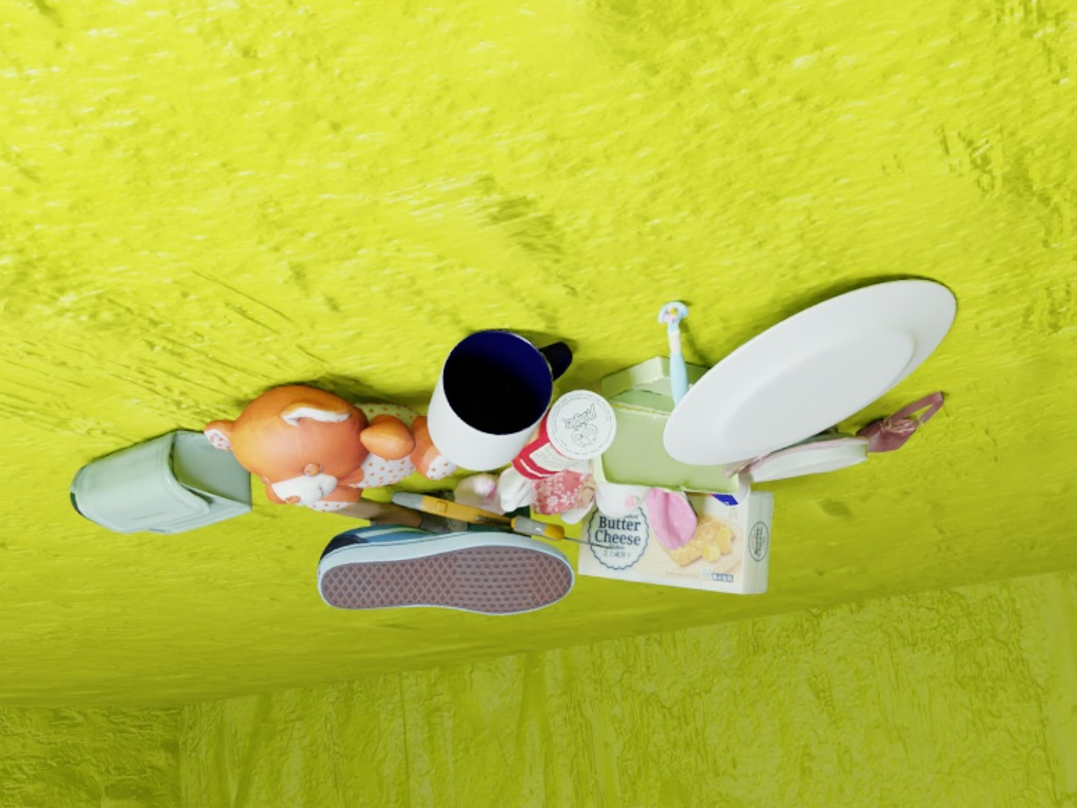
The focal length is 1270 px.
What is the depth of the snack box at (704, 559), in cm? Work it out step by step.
Opposite edges: (582, 528), (770, 544)
Actual span across the line of sight ≈ 19.9 cm
Apparent span = sqrt((770 - 582)^2 + (544 - 528)^2) = 189 px
Distance = focal length * actual span / apparent span = 1270 * 19.9 / 189 = 133.7 cm
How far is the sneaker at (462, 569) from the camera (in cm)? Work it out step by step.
Opposite edges: (317, 567), (575, 575)
Actual span across the line of sight ≈ 24.9 cm
Apparent span = sqrt((575 - 317)^2 + (575 - 567)^2) = 258 px
Distance = focal length * actual span / apparent span = 1270 * 24.9 / 258 = 122.6 cm
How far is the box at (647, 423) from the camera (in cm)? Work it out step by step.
Opposite edges: (601, 465), (741, 465)
Actual span across the line of sight ≈ 12.0 cm
Apparent span = 741 - 601 = 140 px
Distance = focal length * actual span / apparent span = 1270 * 12.0 / 140 = 108.9 cm
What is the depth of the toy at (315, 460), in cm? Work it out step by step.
Opposite edges: (213, 422), (438, 478)
Actual span across the line of sight ≈ 18.0 cm
Apparent span = sqrt((438 - 213)^2 + (478 - 422)^2) = 232 px
Distance = focal length * actual span / apparent span = 1270 * 18.0 / 232 = 98.5 cm
